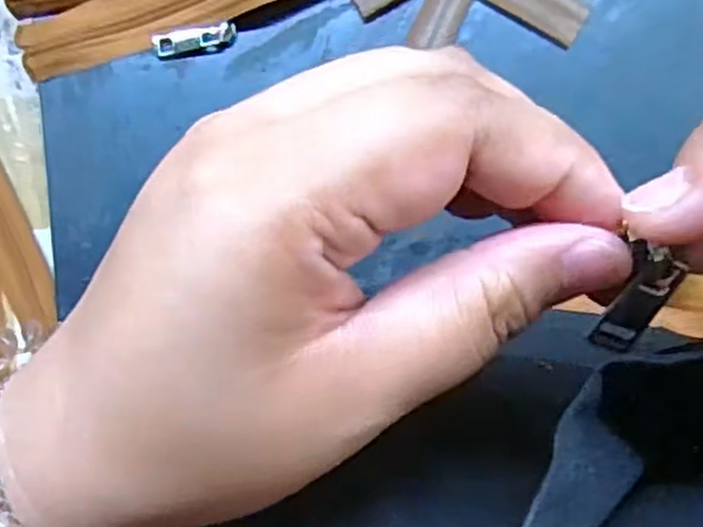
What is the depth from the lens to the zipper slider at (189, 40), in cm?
36.4
